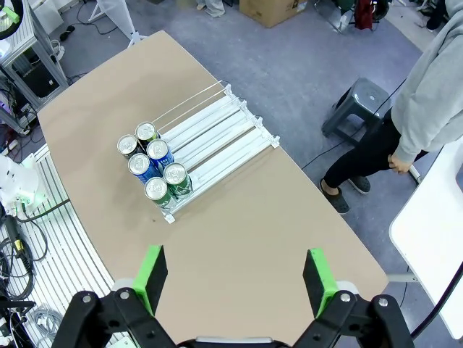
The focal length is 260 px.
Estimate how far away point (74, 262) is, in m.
0.746
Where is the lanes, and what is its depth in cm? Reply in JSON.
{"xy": [218, 130], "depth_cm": 74.7}
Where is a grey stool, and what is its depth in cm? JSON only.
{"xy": [362, 105], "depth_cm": 136.1}
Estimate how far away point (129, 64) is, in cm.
83.3
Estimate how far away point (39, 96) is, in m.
1.560
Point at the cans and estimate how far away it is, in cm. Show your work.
Location: (153, 170)
Edge pixels: (135, 176), (151, 161)
Size in the image = √((151 - 135)² + (176 - 161)²) = 22 px
Real size ≈ 5.0 cm
Distance = focal length · real size / size in the image = 260 · 5.0 / 22 = 59.1 cm
